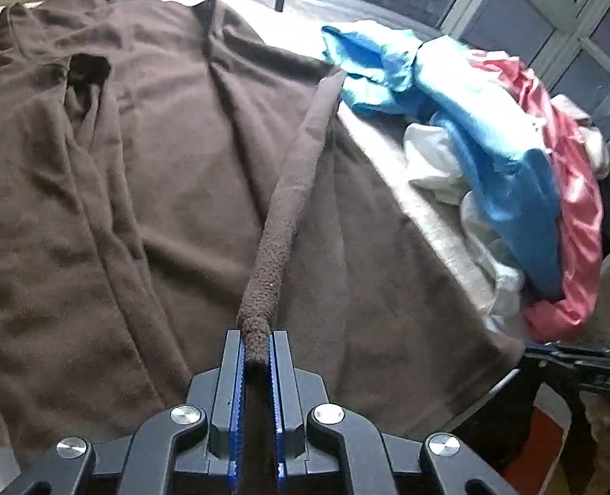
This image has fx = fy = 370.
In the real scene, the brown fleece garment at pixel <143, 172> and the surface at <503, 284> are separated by three hundred two millimetres, point to point.
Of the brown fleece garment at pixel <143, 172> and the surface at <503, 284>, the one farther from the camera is the surface at <503, 284>.
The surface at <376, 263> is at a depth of two hundred sixty millimetres.
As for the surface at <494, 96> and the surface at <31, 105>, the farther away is the surface at <494, 96>.
